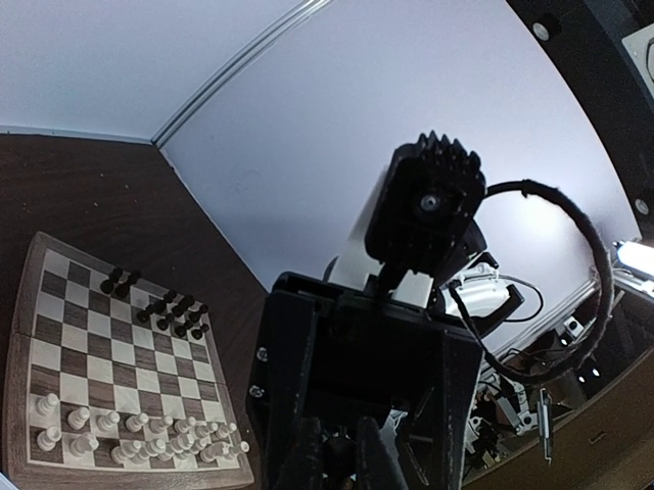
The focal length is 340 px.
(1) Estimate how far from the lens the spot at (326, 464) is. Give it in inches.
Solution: about 3.1 inches
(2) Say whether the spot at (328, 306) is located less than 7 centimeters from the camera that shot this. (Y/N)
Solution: N
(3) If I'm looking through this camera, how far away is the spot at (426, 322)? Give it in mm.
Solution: about 152 millimeters
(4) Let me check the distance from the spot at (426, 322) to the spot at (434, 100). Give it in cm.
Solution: about 72.8 centimeters
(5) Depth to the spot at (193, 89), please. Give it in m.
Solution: about 0.733 meters
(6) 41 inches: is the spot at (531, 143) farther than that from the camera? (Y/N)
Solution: N
